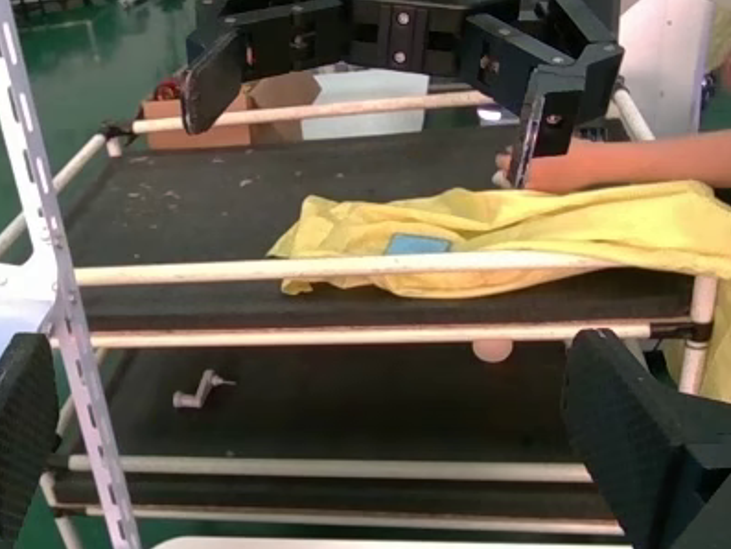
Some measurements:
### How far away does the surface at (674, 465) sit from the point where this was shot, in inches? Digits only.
4.8

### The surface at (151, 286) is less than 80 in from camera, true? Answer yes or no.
Yes.

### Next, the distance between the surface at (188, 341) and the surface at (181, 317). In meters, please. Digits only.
0.038

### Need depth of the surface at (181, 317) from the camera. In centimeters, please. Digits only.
110.7

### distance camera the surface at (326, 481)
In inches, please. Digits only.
47.2

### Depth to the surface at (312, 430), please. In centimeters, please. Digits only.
130.6

